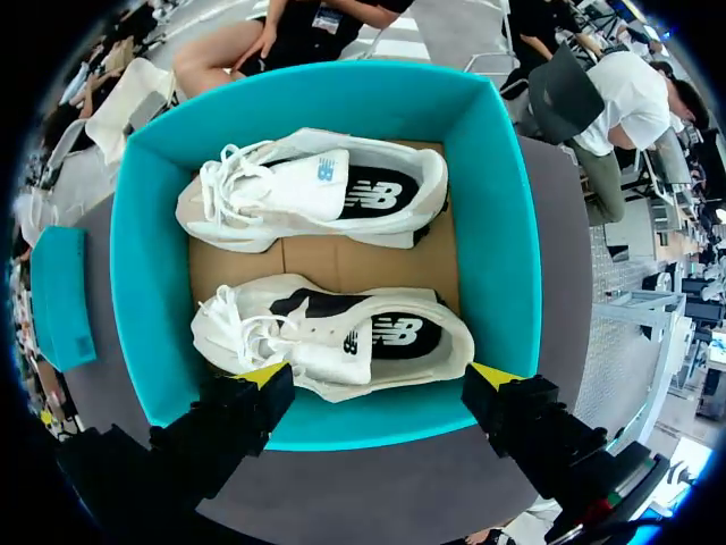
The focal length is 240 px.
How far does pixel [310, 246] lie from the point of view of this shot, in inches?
I'd say 10.4 in.

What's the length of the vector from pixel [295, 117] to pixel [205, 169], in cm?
It's about 10.3 cm.

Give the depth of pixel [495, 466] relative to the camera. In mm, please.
Roughly 318 mm.

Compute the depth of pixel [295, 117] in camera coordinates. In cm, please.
Looks like 19.2 cm.

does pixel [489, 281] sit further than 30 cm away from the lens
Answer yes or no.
no

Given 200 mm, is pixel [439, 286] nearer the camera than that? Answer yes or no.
no

